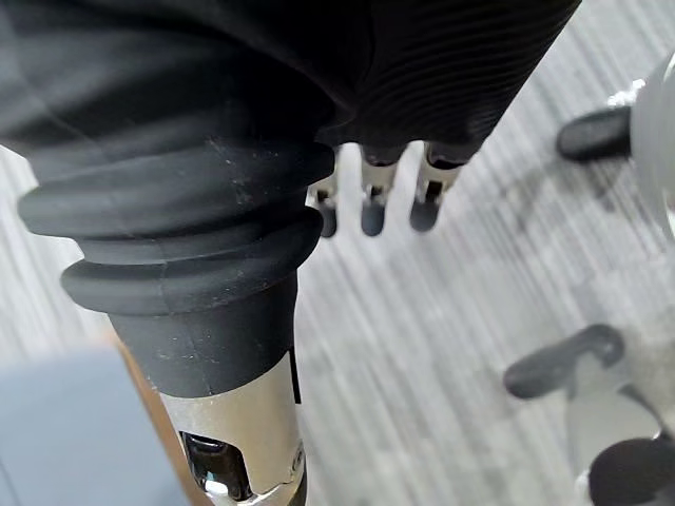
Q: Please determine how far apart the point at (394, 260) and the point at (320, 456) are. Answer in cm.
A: Roughly 50.6 cm
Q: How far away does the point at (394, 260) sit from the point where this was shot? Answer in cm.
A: Roughly 60.8 cm
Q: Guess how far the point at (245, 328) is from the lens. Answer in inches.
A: Roughly 2.5 in
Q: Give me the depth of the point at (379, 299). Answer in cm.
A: Roughly 63.2 cm
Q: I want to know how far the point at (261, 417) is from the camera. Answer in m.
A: Roughly 0.073 m
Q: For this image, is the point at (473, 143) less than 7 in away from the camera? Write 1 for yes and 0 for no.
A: 1
